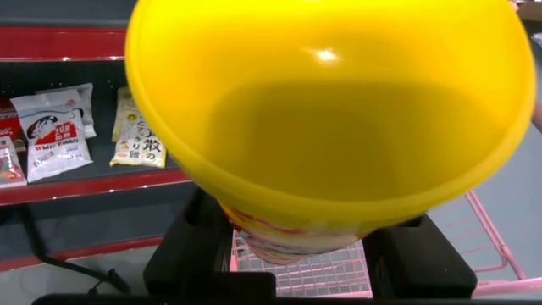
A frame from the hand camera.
Prompt: Camera distance of the spot at (71, 240)?
1) 191.2 centimetres
2) 49.3 centimetres
3) 97.1 centimetres
Response: 3

Prompt: The spot at (27, 289) — depth?
1) 48.4 centimetres
2) 93.3 centimetres
Response: 2

Prompt: The spot at (30, 285) closer than the spot at (45, 71)?
1) No
2) Yes
Response: 1

Prompt: I'd like the distance from the camera to the spot at (45, 285).
1) 94.3 centimetres
2) 66.1 centimetres
Response: 1

Prompt: Is the spot at (168, 212) or the spot at (69, 91) the nearer one?
1) the spot at (168, 212)
2) the spot at (69, 91)
Response: 2

Prompt: Could you tell me how far apart the spot at (69, 91) and the spot at (27, 289) really are?
1) 70.4 centimetres
2) 272.6 centimetres
3) 138.5 centimetres
Response: 1

